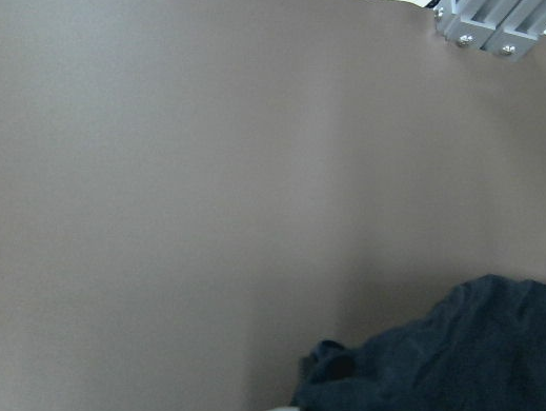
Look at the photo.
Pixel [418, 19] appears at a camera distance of 344 millimetres.
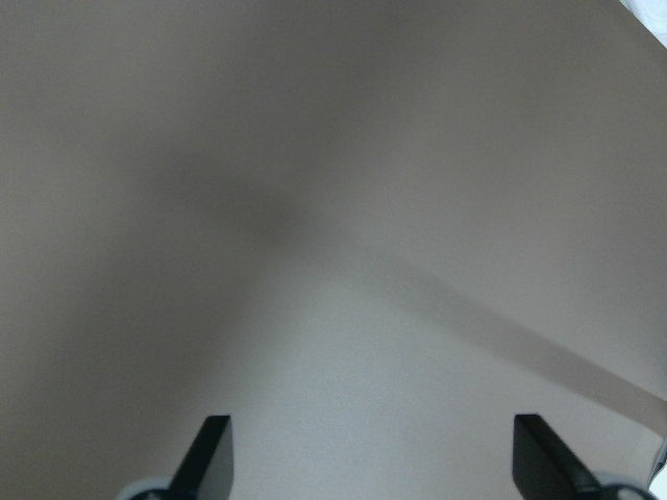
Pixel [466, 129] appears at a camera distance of 415 millimetres.
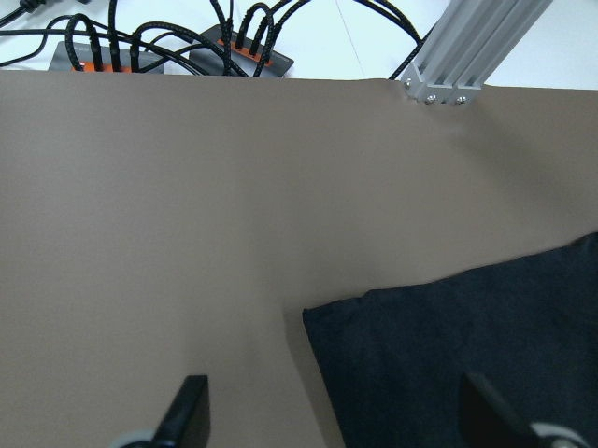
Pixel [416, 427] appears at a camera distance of 257 millimetres.
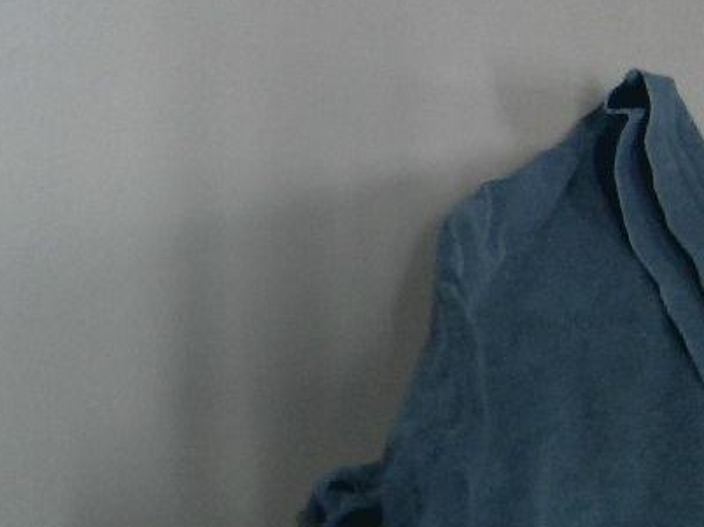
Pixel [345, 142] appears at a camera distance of 257 millimetres.
